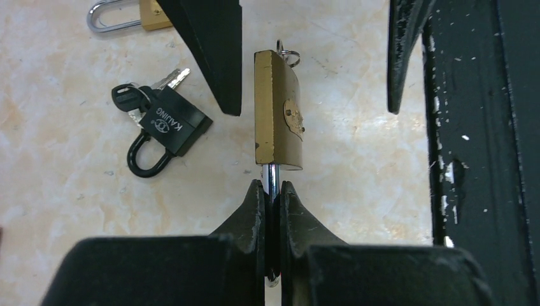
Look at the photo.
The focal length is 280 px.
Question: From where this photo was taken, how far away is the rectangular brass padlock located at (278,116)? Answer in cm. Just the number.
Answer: 12

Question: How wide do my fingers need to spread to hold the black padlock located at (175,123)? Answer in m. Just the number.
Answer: 0.05

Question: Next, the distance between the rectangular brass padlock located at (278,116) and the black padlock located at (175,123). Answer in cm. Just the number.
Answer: 16

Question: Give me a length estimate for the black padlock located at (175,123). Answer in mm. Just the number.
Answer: 87

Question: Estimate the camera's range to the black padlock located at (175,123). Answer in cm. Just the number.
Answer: 26

